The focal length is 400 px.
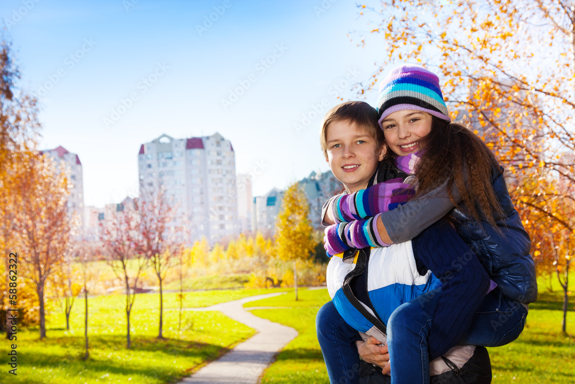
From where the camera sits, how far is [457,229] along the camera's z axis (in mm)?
1871

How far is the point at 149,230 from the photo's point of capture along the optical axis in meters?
13.2

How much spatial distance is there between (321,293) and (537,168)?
17587mm

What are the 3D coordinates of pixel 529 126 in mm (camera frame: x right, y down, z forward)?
(4002, -1075, 6543)

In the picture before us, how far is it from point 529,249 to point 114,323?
17847 millimetres

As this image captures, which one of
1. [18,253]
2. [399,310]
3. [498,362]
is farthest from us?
[18,253]

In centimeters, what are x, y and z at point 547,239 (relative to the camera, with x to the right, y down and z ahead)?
(708, 128, 1077)

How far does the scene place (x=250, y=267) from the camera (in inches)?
1462

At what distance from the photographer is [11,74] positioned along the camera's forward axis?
414 inches

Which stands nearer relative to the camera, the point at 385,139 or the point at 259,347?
the point at 385,139

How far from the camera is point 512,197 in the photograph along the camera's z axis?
5812 mm

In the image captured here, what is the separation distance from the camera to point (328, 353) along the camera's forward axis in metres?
2.12

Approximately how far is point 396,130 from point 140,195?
45.0ft

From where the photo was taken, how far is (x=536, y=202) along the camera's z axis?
20.2ft

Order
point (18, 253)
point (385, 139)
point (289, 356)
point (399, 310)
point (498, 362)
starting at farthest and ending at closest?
point (18, 253) > point (289, 356) > point (498, 362) > point (385, 139) > point (399, 310)

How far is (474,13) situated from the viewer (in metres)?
6.64

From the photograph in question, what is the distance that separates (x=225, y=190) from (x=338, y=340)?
71.7 meters

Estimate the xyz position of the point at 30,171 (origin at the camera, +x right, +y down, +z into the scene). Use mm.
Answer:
(-8884, -716, 13680)

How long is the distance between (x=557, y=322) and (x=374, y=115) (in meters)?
14.7

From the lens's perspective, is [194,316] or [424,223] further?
[194,316]

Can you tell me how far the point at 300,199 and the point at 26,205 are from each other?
1291 cm

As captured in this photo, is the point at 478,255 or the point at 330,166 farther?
the point at 330,166

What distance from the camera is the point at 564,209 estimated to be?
766 cm
